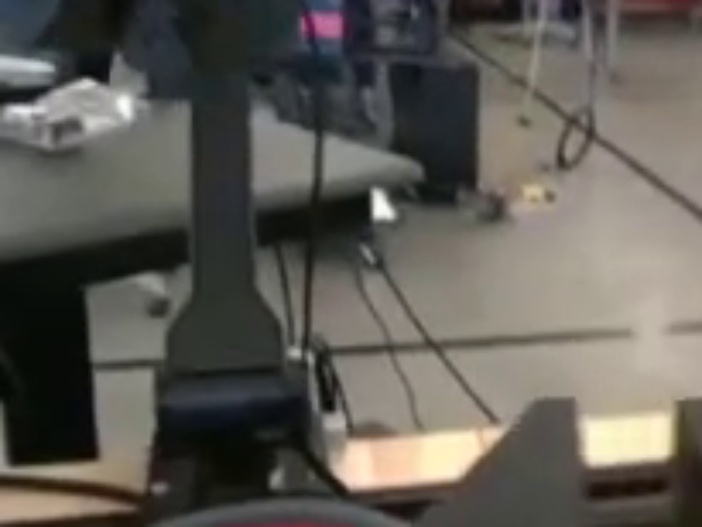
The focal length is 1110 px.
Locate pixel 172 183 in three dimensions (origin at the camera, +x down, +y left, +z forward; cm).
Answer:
(-7.4, 15.8, 105.7)

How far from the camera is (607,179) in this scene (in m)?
4.744

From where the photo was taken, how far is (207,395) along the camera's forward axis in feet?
2.192

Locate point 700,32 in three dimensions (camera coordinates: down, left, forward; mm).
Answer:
(-1219, -1846, 5617)

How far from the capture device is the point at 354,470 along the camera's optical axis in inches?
32.51

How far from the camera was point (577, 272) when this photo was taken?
3.696m

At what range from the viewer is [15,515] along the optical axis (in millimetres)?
795

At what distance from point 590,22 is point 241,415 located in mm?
5241

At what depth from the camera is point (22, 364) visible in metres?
0.964

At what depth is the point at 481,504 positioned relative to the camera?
3.12 inches

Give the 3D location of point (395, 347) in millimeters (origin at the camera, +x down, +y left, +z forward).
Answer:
(238, -140, 3175)

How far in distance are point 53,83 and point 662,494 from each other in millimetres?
893

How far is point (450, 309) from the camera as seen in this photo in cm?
343.5

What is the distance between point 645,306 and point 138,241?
8.730 feet

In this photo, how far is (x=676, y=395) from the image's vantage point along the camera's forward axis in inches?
110.91
